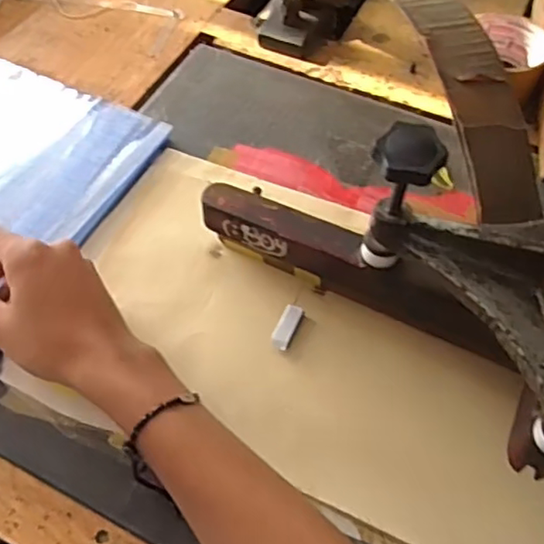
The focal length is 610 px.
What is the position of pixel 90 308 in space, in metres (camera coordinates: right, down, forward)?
(-0.110, 0.021, 0.369)

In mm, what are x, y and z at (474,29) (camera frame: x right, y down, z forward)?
(138, -165, 402)

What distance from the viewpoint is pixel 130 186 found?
0.485 metres

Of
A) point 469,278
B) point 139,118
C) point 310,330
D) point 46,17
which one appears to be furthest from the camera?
point 46,17

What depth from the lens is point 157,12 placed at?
62.3cm

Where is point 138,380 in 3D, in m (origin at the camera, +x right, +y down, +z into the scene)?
(-0.074, 0.059, 0.340)

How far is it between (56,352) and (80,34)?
0.394 metres

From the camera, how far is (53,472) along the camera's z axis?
375 millimetres

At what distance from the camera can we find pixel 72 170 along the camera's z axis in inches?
19.01

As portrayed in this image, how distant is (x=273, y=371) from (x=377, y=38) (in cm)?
37.4

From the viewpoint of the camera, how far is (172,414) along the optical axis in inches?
13.00

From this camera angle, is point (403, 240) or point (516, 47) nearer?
point (403, 240)

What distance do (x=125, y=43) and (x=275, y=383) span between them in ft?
1.282

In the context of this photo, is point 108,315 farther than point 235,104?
No

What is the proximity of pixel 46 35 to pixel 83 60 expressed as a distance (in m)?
0.061

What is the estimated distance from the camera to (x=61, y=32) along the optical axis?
60.7 centimetres

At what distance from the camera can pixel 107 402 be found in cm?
34.2

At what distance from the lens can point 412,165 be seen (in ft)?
0.934

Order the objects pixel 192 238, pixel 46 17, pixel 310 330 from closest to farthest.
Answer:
pixel 310 330 → pixel 192 238 → pixel 46 17

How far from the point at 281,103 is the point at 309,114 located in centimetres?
2.9

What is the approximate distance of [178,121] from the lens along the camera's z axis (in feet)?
1.734

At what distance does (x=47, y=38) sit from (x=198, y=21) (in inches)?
6.07

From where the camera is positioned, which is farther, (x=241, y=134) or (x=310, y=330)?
(x=241, y=134)
